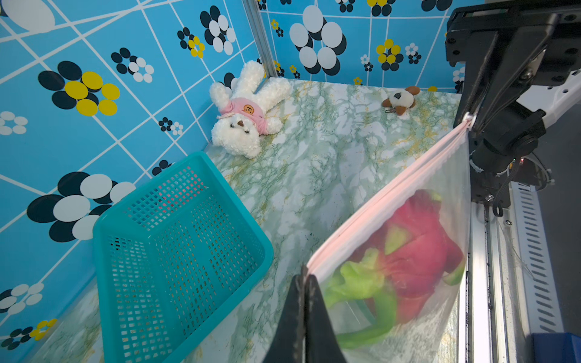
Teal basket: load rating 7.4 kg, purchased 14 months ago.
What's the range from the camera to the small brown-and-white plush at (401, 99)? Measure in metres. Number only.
0.602
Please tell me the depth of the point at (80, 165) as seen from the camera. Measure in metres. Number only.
0.437
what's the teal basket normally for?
holding or carrying items
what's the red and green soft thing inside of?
The red and green soft thing is inside a clear plastic bag.
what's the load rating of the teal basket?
The teal basket's load rating is 7.4 kg.
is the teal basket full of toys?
no, it's empty
